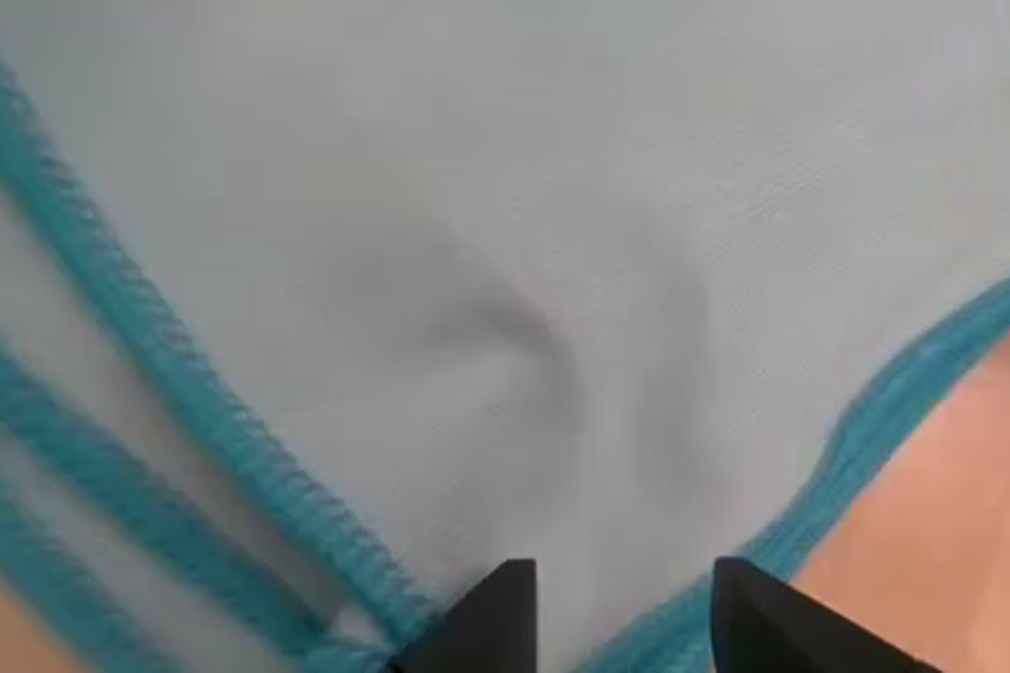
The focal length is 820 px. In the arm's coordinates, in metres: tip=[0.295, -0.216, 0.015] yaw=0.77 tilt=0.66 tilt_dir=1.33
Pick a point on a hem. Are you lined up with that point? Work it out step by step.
Hem: pixel (621, 666)
Going straight down, the gripper lands at: (565, 585)
Offset right in the picture ≈ 0.011 m
Offset up in the picture ≈ -0.015 m
Picture right, in the arm's axes = (cos(yaw), sin(yaw)) = (cos(0.77), sin(0.77)) = (0.718, 0.696)
Picture up, in the arm's axes = (-sin(yaw), cos(yaw)) = (-0.696, 0.718)
Move = offset right × picture right + offset up × picture up = 0.011 × (0.718, 0.696) + (-0.015) × (-0.696, 0.718) = (0.018, -0.003) m
Target = tip + move = (0.295, -0.216) + (0.018, -0.003) = (0.313, -0.219) m
Length of the move = √(0.018² + (-0.003)²) = 0.018 m
Lined up (within 0.02 m)? 0.018 < 0.02, so yes
